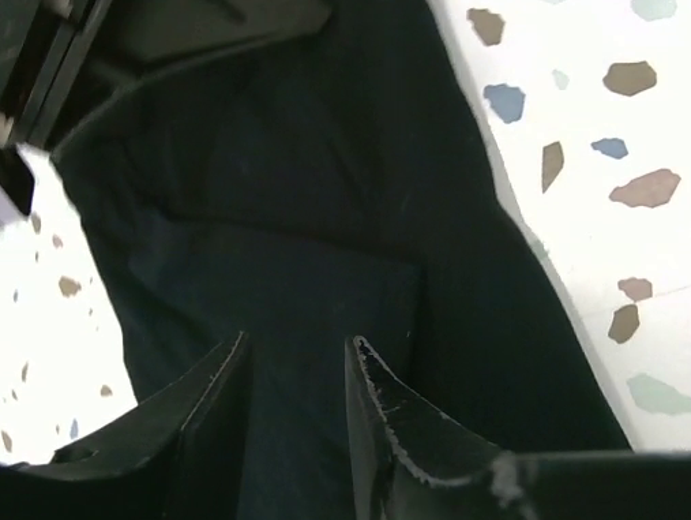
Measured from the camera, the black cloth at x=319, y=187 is 23.7 cm away.
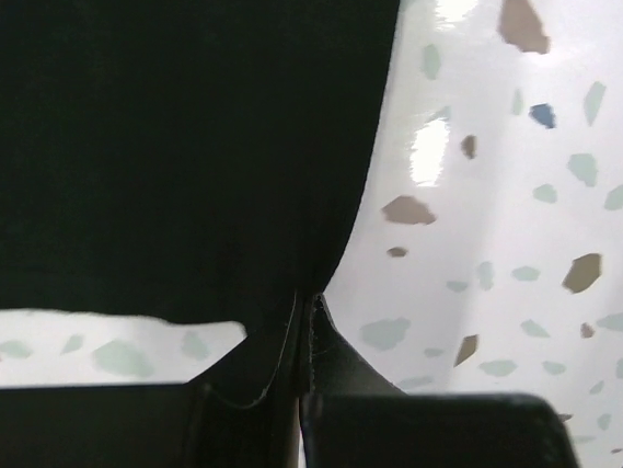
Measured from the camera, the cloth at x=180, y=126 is 15.5 cm away.
